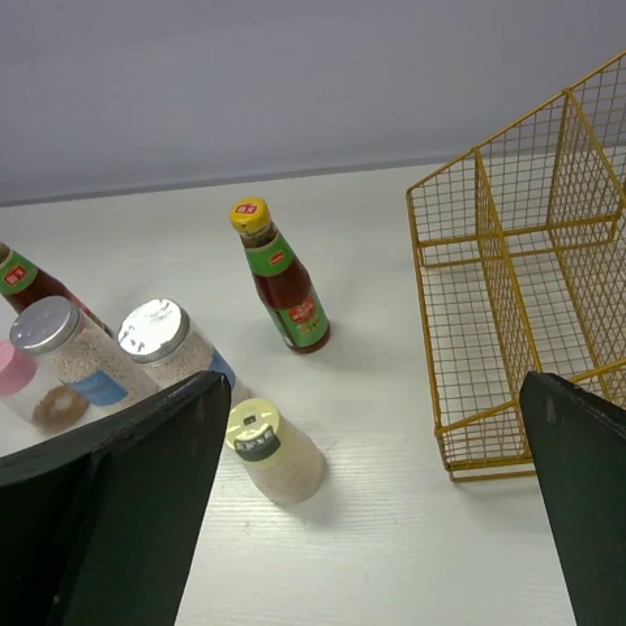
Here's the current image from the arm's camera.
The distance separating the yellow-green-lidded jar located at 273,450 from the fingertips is 0.265 meters.
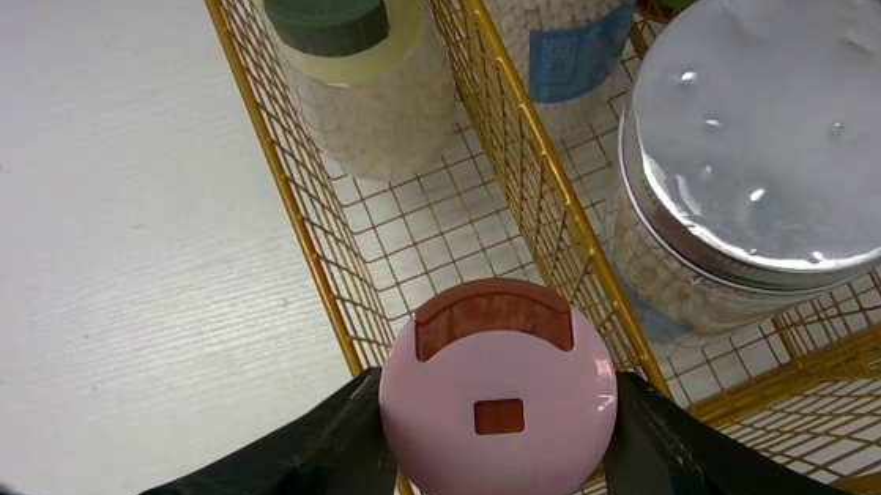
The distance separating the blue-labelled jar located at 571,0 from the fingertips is 0.100 meters.
